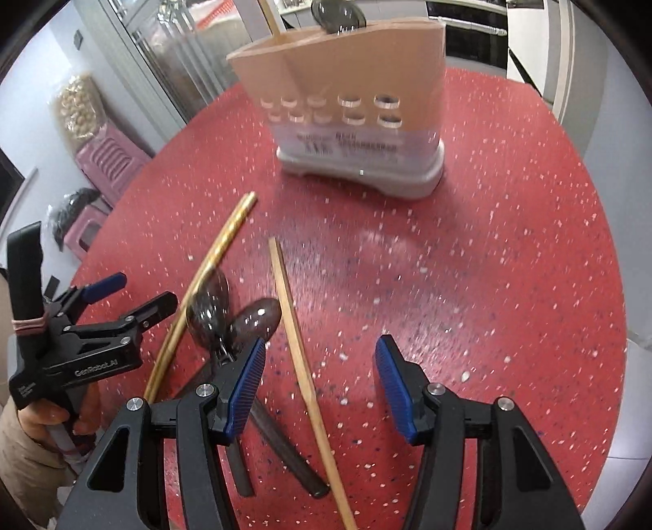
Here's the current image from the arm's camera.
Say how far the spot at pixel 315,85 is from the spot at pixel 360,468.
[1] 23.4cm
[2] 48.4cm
1
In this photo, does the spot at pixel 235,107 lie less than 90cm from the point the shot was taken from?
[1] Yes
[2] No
1
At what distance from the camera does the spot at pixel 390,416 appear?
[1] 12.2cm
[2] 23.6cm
1
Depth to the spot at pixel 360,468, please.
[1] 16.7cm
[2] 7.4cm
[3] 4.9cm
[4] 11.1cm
4
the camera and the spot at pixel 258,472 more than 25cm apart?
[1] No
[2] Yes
1
